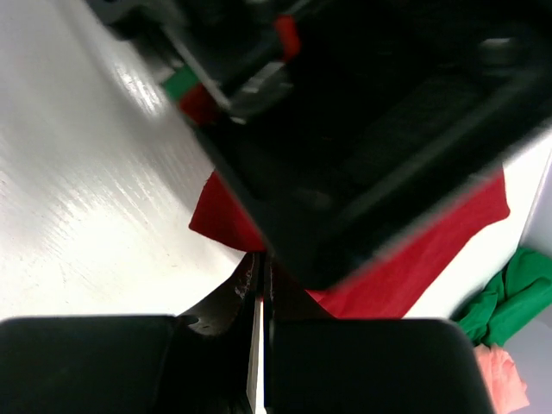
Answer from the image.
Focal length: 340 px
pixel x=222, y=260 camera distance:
22 cm.
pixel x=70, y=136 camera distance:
14 cm.
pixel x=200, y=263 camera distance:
21 cm.
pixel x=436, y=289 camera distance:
45 cm.
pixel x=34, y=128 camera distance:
13 cm.
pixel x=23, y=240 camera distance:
15 cm.
